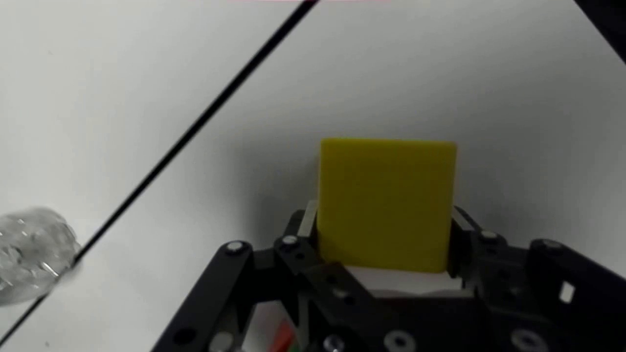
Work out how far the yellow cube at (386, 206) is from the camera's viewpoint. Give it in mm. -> 137 millimetres
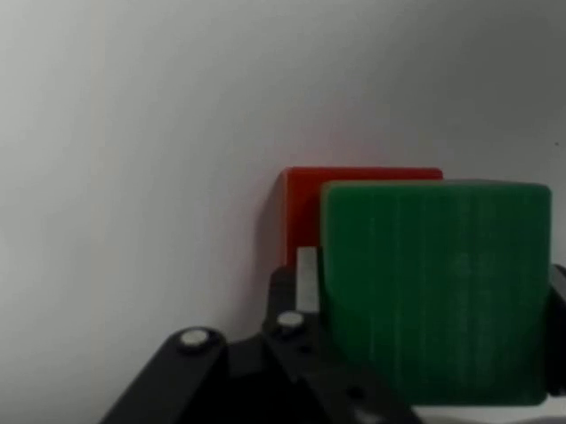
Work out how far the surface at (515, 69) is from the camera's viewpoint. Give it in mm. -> 239 millimetres
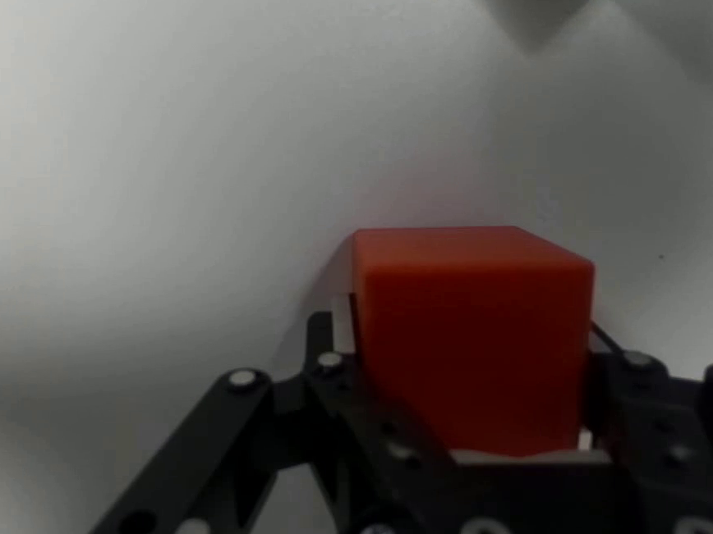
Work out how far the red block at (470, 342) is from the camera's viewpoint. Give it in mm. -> 132 millimetres
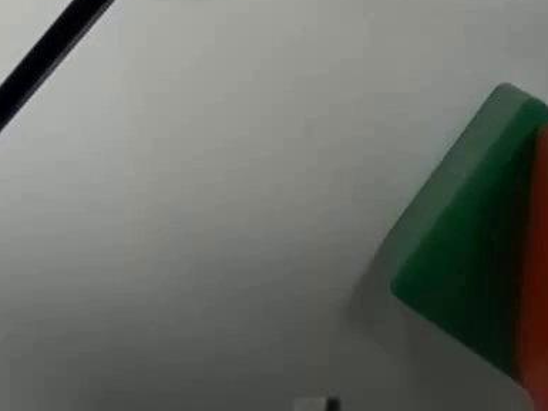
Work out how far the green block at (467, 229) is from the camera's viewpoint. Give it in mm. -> 197 millimetres
